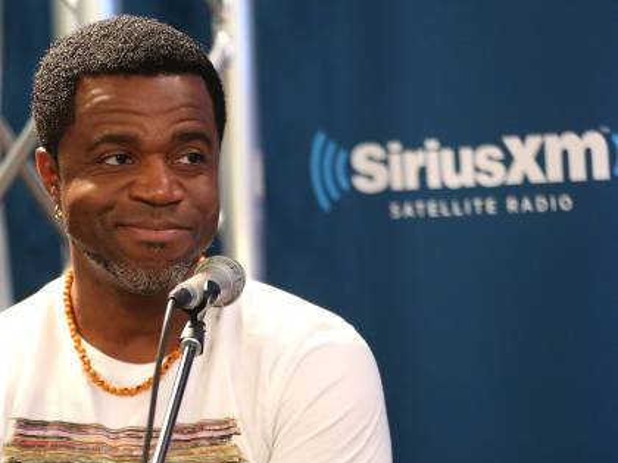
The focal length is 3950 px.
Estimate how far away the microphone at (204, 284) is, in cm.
293.7
